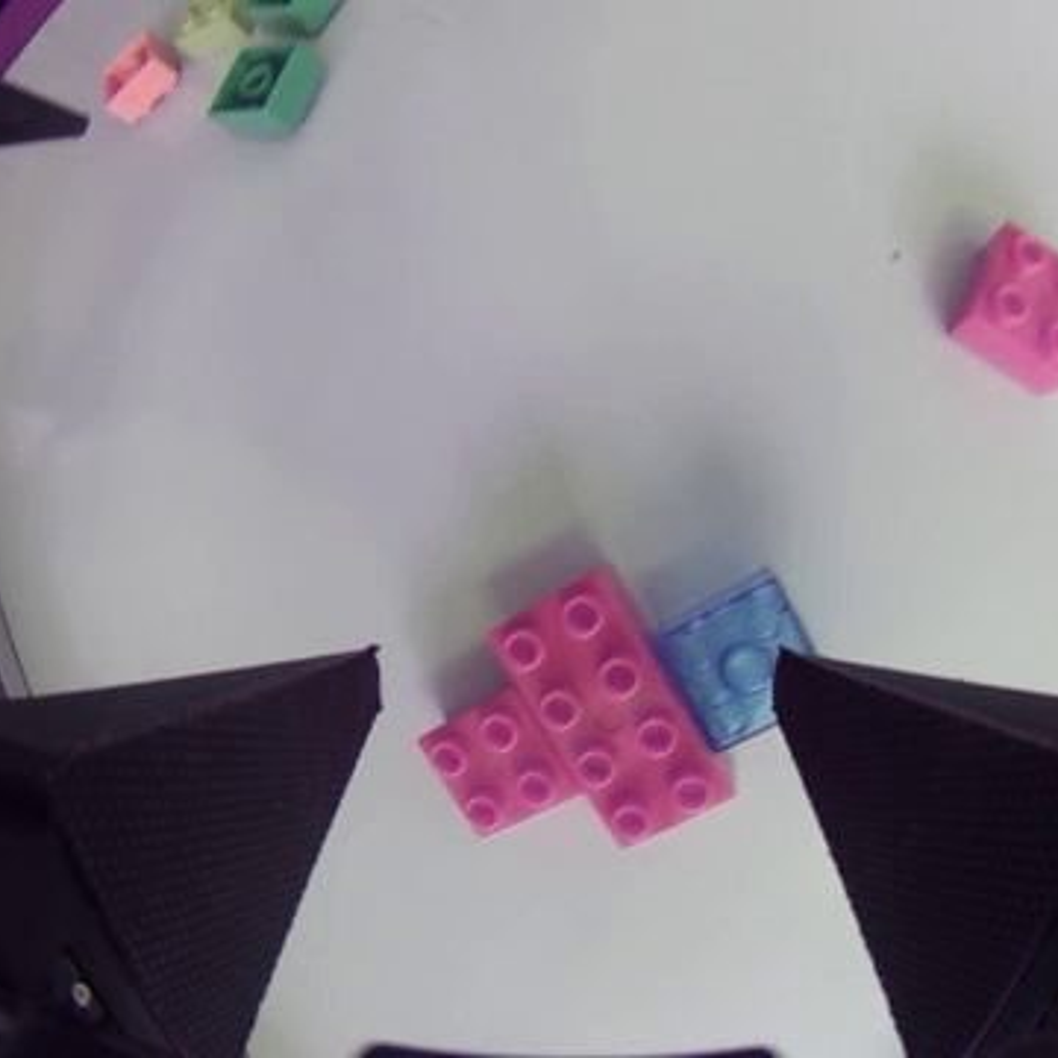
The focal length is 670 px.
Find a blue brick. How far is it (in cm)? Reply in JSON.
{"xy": [736, 659], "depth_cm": 14.2}
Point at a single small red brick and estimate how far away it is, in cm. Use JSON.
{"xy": [1024, 310], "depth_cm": 12.7}
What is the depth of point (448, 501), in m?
0.177
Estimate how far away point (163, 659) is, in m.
0.198
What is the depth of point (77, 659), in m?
0.211
